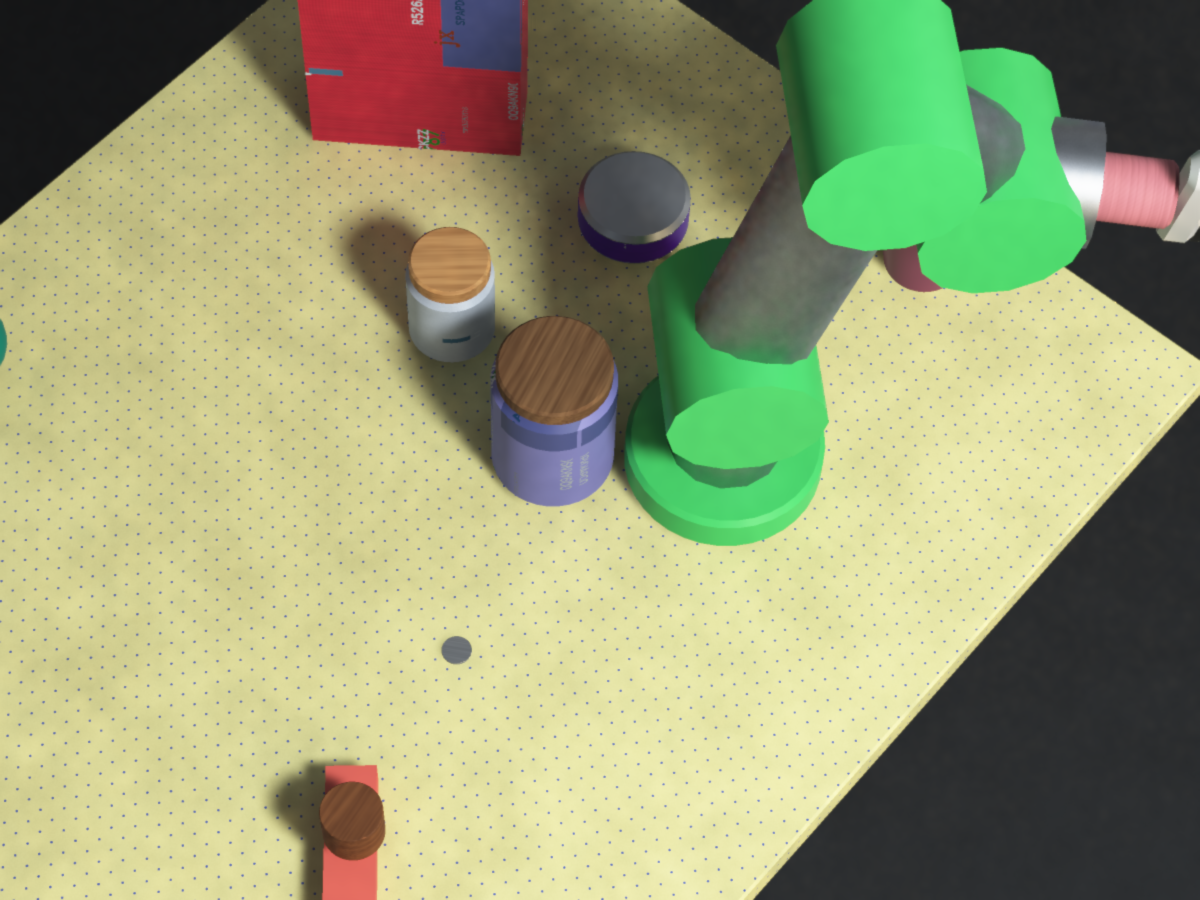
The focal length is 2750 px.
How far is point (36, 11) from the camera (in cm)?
297.3
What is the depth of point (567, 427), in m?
1.881
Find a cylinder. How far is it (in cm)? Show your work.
Pixel: (352, 820)
Opposite edges: (346, 782), (359, 859)
Size in pixels = sqrt((359 - 346)^2 + (859 - 782)^2) = 78 px
True size ≈ 5.1 cm
Depth = focal length * true size / size in pixels = 2750 * 5.1 / 78 = 179.8 cm
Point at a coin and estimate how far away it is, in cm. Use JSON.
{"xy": [456, 650], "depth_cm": 191.7}
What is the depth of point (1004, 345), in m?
2.055
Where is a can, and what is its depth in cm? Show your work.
Pixel: (633, 207)
Opposite edges: (634, 151), (634, 263)
Size in pixels = 263 - 151 = 112 px
True size ≈ 8.9 cm
Depth = focal length * true size / size in pixels = 2750 * 8.9 / 112 = 218.5 cm
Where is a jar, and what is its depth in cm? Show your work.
Pixel: (553, 411)
Opposite edges: (491, 411), (616, 411)
Size in pixels = 616 - 491 = 125 px
True size ≈ 8.6 cm
Depth = focal length * true size / size in pixels = 2750 * 8.6 / 125 = 189.2 cm
